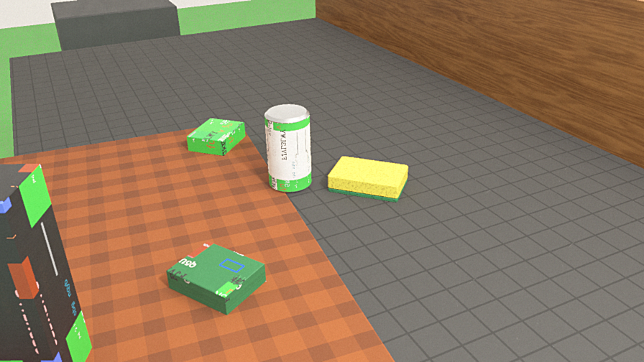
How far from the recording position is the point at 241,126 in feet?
3.439

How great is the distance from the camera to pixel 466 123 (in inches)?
43.73

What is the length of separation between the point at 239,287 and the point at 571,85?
71.6 centimetres

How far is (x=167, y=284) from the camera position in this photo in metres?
0.697

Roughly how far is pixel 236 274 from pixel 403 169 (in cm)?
33.8

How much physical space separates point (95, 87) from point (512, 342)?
1.095 metres

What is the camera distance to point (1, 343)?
0.513 metres

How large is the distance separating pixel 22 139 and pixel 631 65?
1.066 m

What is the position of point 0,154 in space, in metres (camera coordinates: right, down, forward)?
(-1.405, -0.118, 2.527)

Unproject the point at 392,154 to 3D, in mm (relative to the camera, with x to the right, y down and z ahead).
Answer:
(122, -45, 996)

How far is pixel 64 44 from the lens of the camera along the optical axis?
6.321ft

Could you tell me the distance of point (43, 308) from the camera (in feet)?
1.656

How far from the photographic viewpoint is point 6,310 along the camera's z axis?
1.623 feet

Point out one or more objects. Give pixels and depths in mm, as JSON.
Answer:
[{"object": "sponge", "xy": [368, 179], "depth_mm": 861}, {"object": "box", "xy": [215, 136], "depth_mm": 1003}, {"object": "can", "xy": [288, 148], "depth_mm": 843}]

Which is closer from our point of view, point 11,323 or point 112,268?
point 11,323

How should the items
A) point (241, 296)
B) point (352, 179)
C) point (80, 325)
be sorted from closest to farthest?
point (80, 325) → point (241, 296) → point (352, 179)

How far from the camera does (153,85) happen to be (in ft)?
4.375

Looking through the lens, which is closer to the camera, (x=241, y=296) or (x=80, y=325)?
(x=80, y=325)
